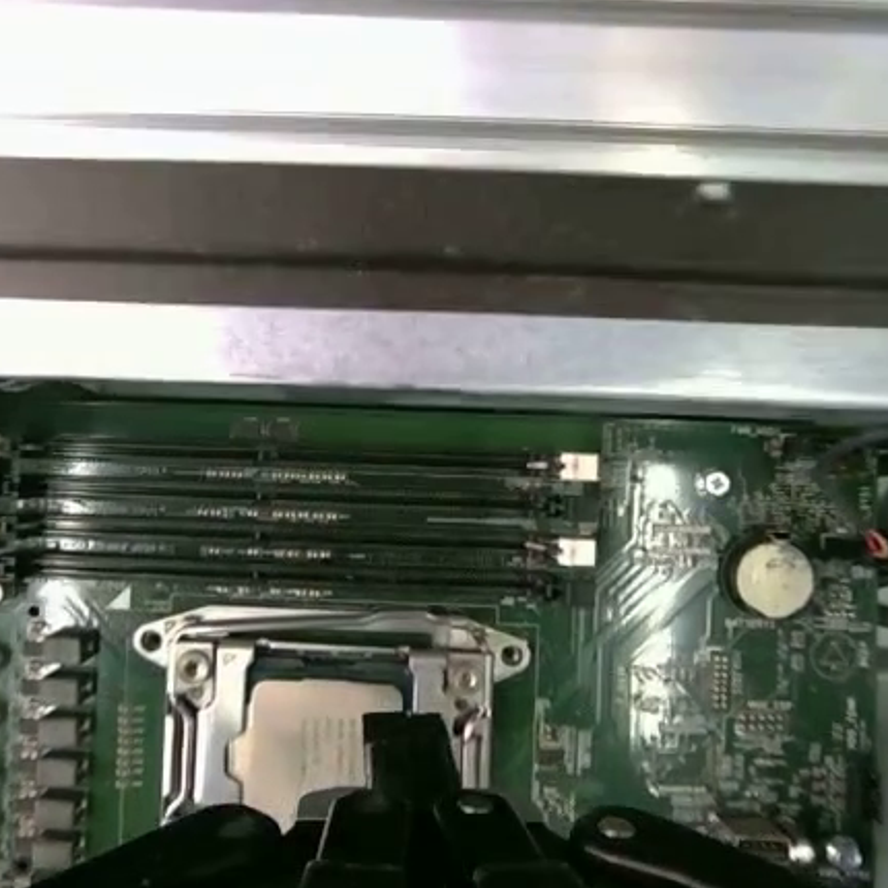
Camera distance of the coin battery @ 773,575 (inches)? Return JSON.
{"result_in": 8}
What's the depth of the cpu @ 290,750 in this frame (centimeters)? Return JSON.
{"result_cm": 20}
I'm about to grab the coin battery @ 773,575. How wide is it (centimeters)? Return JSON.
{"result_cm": 2}
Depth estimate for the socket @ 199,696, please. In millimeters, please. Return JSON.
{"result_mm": 211}
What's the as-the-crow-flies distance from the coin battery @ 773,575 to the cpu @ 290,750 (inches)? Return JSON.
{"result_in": 5}
